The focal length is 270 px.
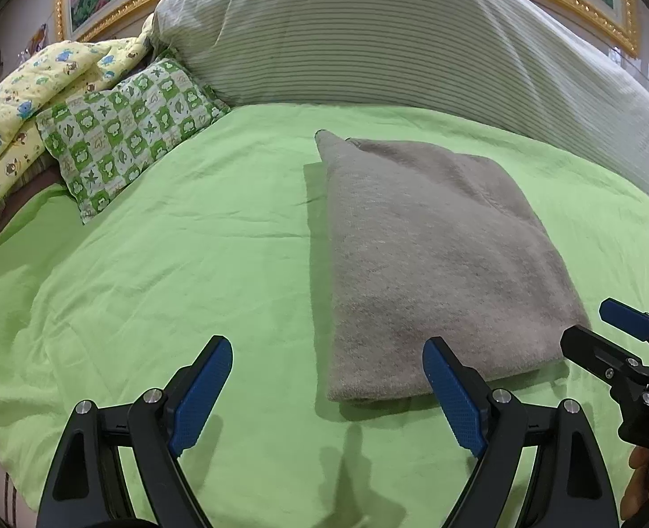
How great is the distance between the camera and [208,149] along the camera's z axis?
0.419m

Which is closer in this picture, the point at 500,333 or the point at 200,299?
the point at 500,333

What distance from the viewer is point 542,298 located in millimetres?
177

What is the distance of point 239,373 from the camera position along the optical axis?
0.201 meters

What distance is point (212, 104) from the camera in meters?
0.488

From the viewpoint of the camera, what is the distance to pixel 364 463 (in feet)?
0.506

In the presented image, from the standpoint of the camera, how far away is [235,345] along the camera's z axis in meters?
0.217

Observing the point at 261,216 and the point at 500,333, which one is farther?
the point at 261,216

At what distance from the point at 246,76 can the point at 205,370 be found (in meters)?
0.573

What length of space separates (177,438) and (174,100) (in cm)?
58.9

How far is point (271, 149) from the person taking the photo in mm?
411

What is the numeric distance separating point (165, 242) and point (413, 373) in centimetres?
30.5

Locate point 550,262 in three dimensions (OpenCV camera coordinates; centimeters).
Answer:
(20.6, -0.1, 18.8)

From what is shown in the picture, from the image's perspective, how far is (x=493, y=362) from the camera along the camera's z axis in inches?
6.27

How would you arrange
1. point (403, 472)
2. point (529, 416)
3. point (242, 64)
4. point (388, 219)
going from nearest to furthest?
point (529, 416), point (403, 472), point (388, 219), point (242, 64)

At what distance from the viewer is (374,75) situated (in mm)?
422

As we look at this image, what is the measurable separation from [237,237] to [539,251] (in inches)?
12.30

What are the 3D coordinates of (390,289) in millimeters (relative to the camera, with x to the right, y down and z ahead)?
(45, 17, 181)

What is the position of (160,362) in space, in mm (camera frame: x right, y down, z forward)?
(-148, 88, 202)

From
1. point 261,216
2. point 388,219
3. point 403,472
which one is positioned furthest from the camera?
point 261,216

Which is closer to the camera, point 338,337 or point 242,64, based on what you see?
point 338,337

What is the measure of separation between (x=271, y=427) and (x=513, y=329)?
19.5 cm

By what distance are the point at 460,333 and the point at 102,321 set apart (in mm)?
346
